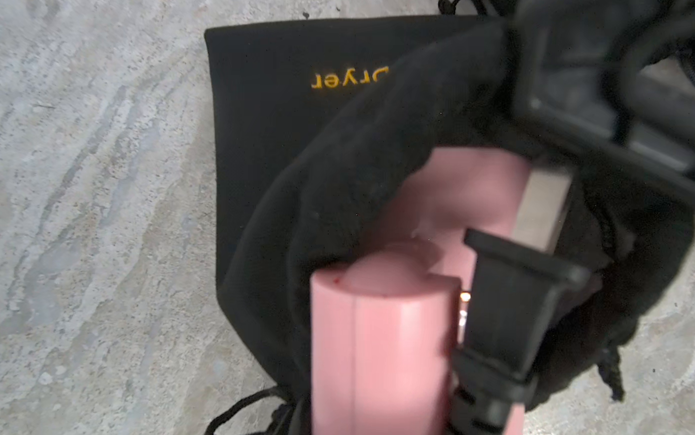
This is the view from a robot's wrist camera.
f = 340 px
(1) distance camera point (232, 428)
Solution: ~19.1 centimeters.
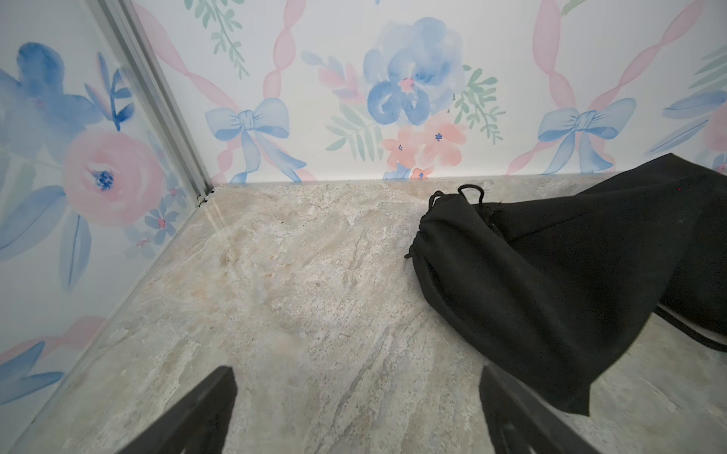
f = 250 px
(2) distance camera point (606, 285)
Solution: ~18.3 centimeters.
